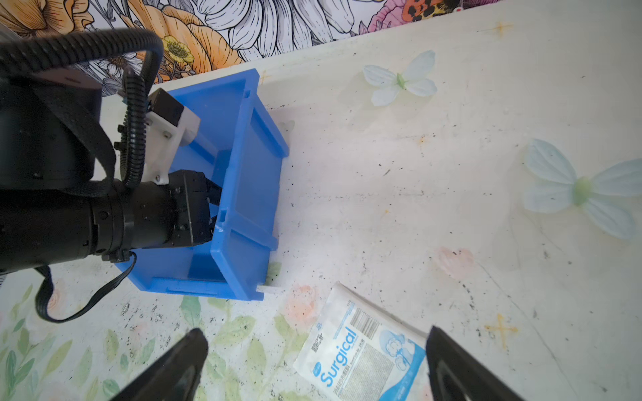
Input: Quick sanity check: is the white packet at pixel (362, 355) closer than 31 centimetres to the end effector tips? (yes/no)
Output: yes
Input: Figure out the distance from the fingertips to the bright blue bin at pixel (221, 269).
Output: 14.1 centimetres
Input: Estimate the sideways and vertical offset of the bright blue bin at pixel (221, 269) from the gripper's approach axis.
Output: left: 8.4 centimetres and down: 5.1 centimetres
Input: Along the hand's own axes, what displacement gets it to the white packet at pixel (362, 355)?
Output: right: 5.0 centimetres, down: 13.9 centimetres and forward: 8.0 centimetres
